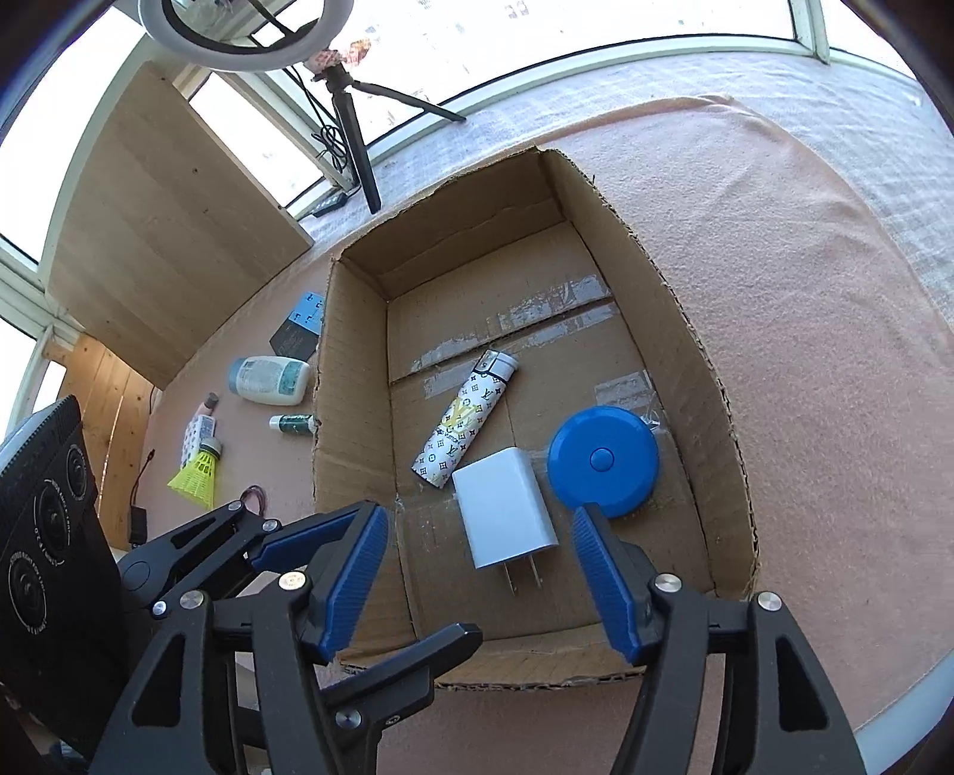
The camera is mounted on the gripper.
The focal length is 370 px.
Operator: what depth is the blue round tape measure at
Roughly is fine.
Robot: Seen from the camera, the blue round tape measure lies at a depth of 6 in.
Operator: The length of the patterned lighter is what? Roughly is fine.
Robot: Based on the photo, the length of the patterned lighter is estimated at 3 in.
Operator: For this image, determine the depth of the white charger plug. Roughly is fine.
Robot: The distance between the lens and the white charger plug is 6 in.
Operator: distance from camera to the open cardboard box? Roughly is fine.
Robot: Looking through the camera, the open cardboard box is about 6 in away.
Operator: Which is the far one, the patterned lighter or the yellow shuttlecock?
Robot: Measured from the camera, the farther of the patterned lighter and the yellow shuttlecock is the yellow shuttlecock.
